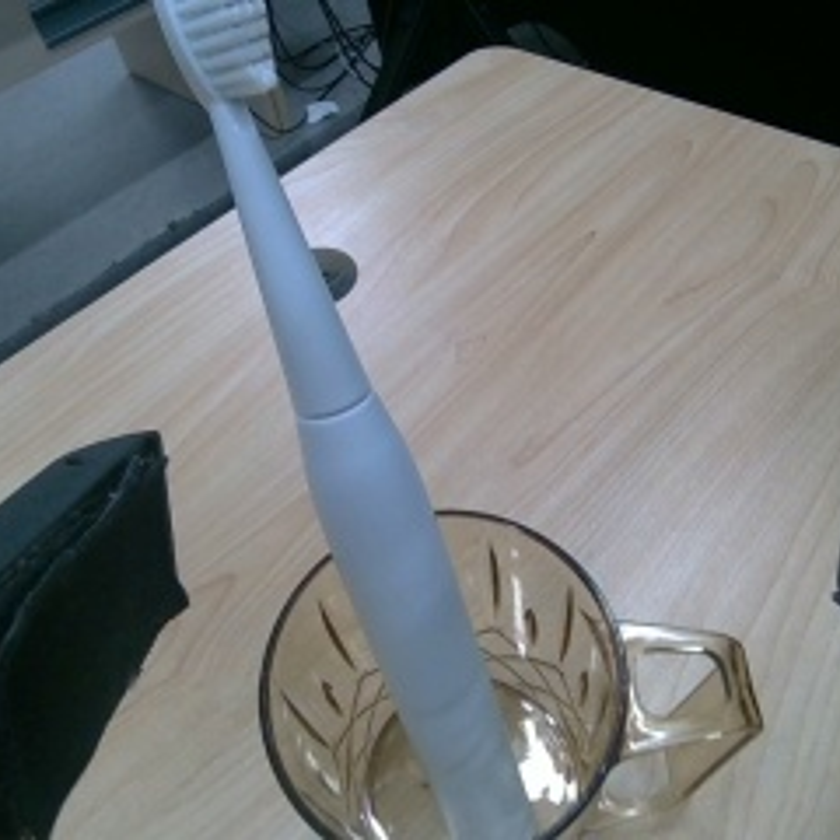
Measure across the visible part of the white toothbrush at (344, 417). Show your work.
True size ≈ 1.7 cm
Edge pixels: (297, 433), (380, 405)
Size in pixels = sqrt((380 - 297)^2 + (433 - 405)^2) = 88 px
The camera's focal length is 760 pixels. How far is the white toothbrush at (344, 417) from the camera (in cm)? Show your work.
Distance from the camera = focal length * true size / size in pixels = 760 * 1.7 / 88 = 14.7 cm
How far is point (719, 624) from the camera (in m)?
0.258
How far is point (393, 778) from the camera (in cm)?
23.6
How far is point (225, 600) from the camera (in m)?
0.286
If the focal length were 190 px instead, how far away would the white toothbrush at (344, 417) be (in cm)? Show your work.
Distance from the camera = focal length * true size / size in pixels = 190 * 1.7 / 88 = 3.7 cm
